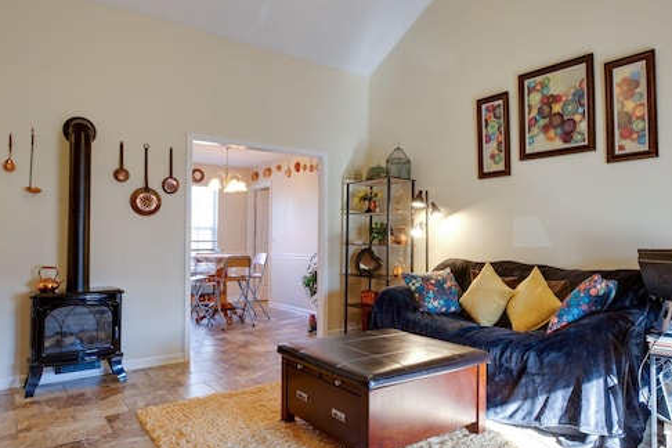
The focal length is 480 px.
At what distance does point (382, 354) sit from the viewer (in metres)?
2.54

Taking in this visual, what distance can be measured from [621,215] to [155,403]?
347cm

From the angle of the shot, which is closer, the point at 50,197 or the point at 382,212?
the point at 50,197

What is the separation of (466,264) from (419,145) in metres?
1.44

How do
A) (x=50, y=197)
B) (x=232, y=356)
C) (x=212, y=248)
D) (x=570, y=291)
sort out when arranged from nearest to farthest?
(x=570, y=291) < (x=50, y=197) < (x=232, y=356) < (x=212, y=248)

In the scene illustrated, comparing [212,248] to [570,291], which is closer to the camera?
[570,291]

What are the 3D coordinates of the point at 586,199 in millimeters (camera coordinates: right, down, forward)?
(1879, -181, 3459)

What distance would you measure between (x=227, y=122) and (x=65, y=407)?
266 cm

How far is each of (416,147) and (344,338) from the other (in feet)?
8.73

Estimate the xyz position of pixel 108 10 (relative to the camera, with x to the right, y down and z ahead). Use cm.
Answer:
(-185, -175, 410)

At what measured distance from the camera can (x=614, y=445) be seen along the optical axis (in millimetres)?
2365

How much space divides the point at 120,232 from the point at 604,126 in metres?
3.88

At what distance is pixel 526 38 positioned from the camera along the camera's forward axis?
3896 millimetres

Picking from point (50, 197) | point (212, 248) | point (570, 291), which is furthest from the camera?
point (212, 248)

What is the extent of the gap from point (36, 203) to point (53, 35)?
131cm

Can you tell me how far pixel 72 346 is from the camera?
367 cm

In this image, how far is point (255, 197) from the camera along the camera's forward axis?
8.80 metres

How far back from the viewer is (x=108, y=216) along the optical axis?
4076 millimetres

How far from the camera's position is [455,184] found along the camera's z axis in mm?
4545

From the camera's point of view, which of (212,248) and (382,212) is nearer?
(382,212)

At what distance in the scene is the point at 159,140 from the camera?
4.30 metres

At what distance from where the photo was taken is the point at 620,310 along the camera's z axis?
272 centimetres

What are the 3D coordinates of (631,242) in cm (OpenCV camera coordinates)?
(206, 13, 320)
